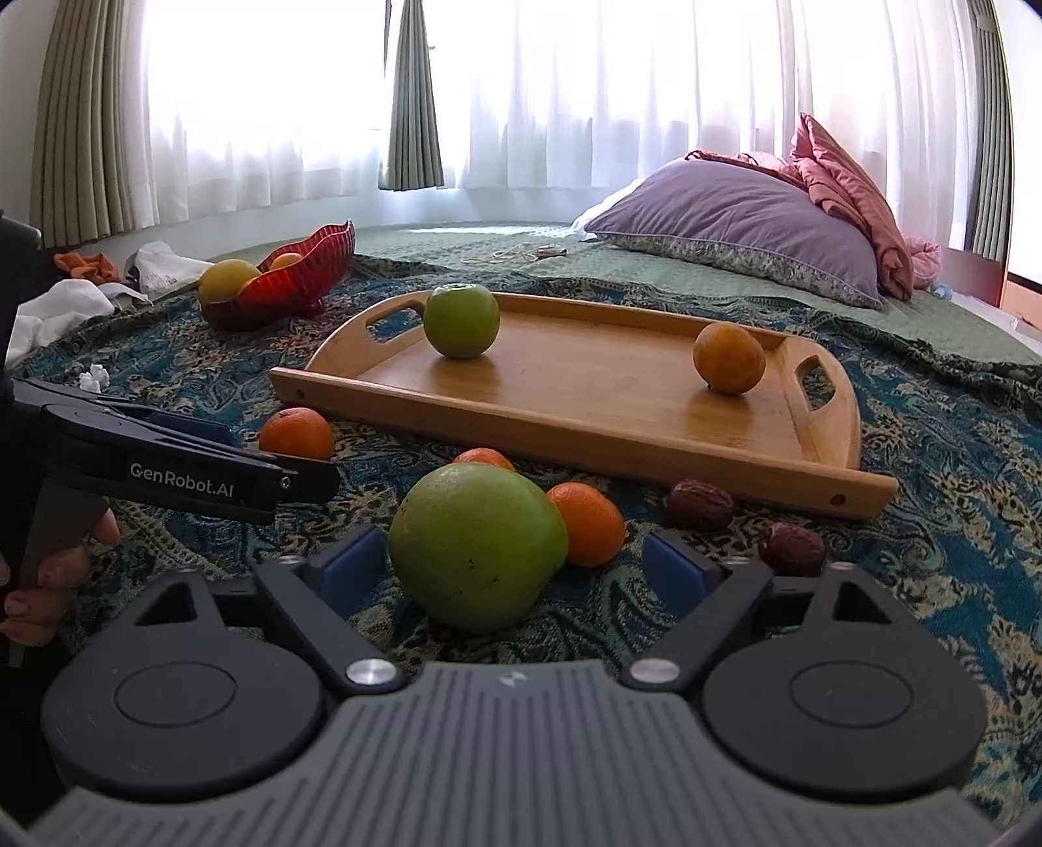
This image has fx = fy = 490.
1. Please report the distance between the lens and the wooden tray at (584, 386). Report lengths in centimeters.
31.8 centimeters
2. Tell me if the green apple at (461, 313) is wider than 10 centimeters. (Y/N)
N
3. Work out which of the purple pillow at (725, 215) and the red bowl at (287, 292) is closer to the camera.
the red bowl
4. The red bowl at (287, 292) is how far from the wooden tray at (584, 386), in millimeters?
337 millimeters
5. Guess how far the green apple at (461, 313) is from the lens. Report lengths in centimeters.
33.6 centimeters
